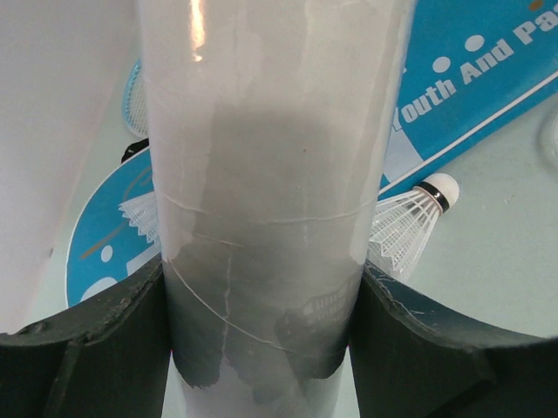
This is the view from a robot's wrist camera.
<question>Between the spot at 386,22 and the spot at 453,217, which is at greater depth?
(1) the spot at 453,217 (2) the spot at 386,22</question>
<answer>1</answer>
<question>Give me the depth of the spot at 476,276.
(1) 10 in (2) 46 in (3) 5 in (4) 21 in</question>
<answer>1</answer>
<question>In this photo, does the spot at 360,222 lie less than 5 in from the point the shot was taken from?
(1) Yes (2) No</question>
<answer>1</answer>
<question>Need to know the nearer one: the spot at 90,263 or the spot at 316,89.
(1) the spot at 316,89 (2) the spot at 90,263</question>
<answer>1</answer>
